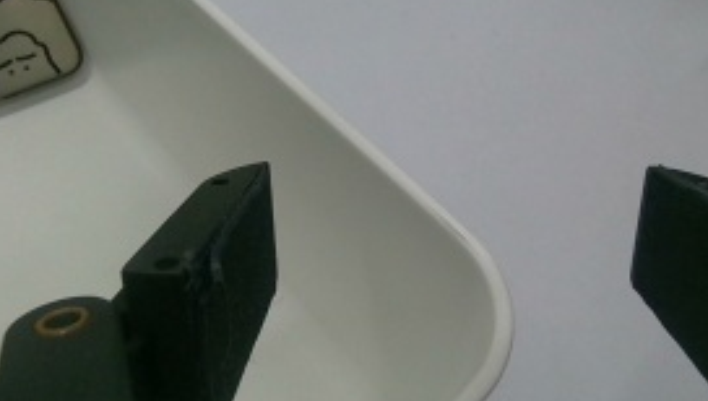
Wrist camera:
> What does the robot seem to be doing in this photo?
reaching into or over a container
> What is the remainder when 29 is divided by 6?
The remainder is 5, because 6 times 4 is 24 and 29 minus 24 is 5.
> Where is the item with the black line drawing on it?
in the white container
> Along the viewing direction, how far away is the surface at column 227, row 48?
13.8 cm
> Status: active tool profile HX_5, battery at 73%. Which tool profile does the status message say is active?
HX_5
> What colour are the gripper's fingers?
black
